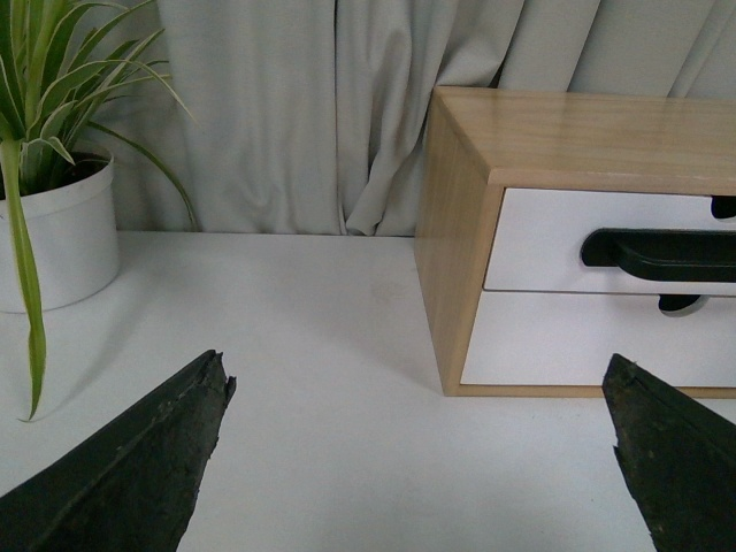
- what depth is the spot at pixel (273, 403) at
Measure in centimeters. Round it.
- 40 centimeters
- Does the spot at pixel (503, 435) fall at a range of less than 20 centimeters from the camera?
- no
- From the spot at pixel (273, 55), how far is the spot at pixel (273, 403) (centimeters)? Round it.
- 37 centimeters
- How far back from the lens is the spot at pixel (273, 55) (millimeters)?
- 508 millimeters
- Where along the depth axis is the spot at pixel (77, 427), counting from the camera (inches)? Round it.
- 14 inches
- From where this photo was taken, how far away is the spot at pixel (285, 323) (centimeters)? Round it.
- 49 centimeters
